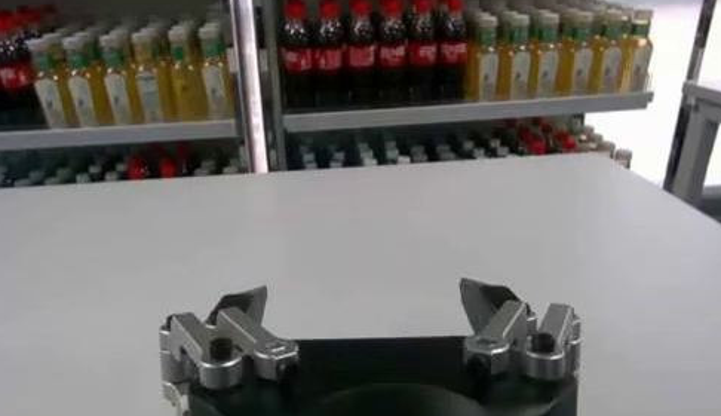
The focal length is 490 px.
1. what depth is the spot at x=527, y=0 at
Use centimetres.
132.4 cm, roughly.
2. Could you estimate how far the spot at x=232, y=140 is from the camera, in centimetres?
The spot at x=232, y=140 sits about 131.7 cm away.
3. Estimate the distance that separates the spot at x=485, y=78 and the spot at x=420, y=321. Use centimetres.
Looks like 90.0 cm.
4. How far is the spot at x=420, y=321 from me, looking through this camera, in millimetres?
Roughly 354 mm.
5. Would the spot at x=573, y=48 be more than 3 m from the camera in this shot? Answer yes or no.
No.
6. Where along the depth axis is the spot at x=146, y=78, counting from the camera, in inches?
Looks like 41.6 in.
